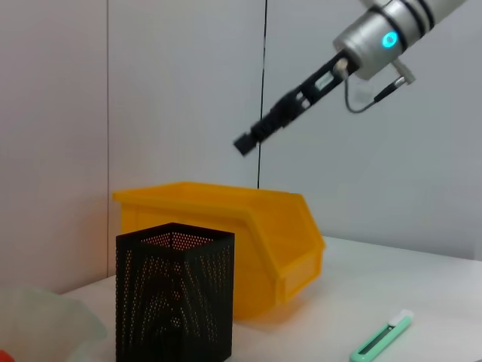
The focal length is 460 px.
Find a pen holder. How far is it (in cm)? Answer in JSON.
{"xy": [174, 297], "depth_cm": 34.3}
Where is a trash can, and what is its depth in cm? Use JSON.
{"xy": [256, 242], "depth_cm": 44.7}
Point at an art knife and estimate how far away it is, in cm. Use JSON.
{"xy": [382, 338], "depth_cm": 43.3}
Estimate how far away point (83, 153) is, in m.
0.56
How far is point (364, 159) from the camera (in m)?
0.83
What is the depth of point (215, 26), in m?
0.76
